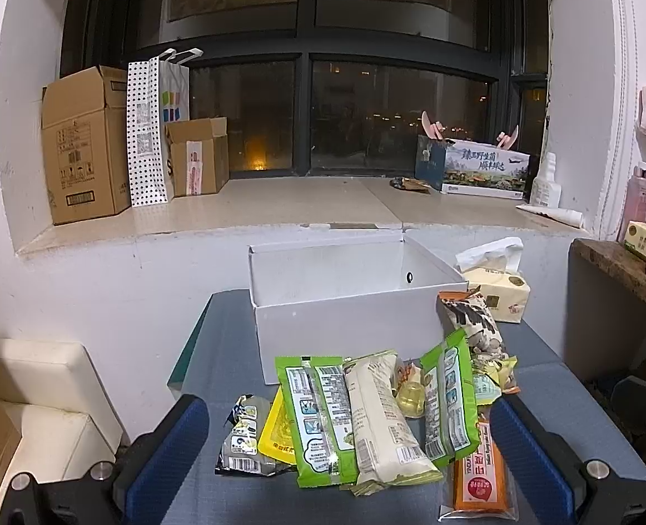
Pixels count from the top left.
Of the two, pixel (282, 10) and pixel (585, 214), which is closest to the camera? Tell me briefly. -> It's pixel (585, 214).
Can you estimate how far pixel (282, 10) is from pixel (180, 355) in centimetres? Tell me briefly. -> I'd say 108.4 cm.
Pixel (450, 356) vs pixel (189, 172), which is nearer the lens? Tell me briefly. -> Pixel (450, 356), it seems.
